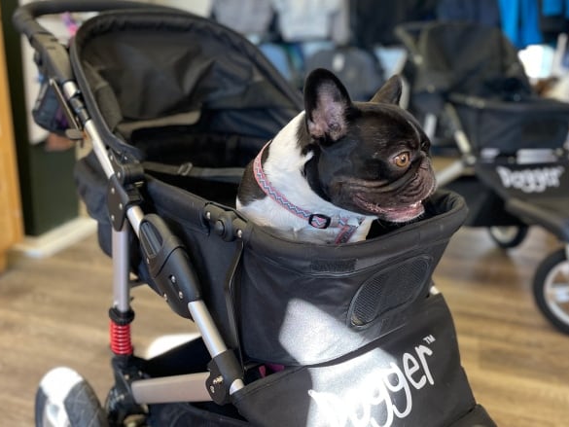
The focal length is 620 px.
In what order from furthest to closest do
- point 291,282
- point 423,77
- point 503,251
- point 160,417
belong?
point 503,251
point 423,77
point 160,417
point 291,282

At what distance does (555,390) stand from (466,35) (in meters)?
1.52

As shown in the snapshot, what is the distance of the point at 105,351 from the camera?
2.01 metres

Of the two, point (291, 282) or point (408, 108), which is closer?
point (291, 282)

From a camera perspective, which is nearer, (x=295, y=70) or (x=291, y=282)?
(x=291, y=282)

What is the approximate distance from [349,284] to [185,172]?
2.02 feet

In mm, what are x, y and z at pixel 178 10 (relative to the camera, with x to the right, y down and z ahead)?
(-269, -516, 1589)

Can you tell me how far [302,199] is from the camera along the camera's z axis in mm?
1067

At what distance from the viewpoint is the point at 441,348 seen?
1.13 meters

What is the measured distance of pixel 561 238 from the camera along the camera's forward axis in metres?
2.04

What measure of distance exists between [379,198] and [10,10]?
2068 millimetres

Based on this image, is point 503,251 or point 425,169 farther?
point 503,251

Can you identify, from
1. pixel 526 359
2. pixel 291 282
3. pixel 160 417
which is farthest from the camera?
pixel 526 359

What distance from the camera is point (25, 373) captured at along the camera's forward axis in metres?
1.89

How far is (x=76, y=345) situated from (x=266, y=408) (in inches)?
49.7

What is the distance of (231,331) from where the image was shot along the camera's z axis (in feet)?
3.36

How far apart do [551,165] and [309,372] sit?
1645 mm

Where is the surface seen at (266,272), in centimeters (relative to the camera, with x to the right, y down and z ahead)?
(-3, 9, 95)

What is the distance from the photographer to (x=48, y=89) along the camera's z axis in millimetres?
1416

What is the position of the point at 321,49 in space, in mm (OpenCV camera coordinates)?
(237, -1054, 4005)

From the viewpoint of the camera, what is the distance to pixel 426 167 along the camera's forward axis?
1.02 meters

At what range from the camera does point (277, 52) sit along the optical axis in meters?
4.06

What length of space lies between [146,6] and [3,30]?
118 centimetres
